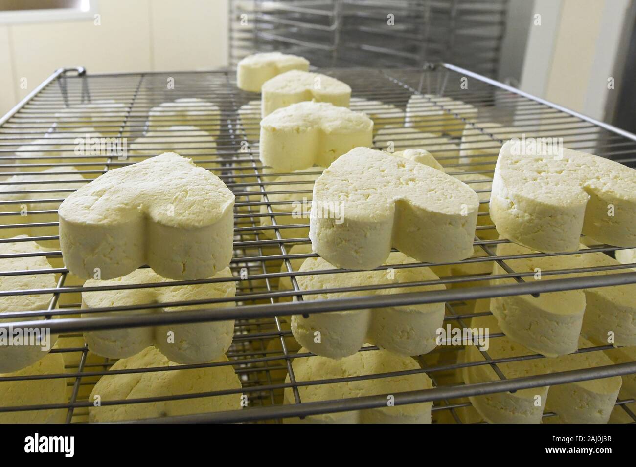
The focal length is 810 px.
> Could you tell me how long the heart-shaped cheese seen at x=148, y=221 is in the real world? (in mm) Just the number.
98
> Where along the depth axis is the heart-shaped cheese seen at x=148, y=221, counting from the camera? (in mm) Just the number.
462
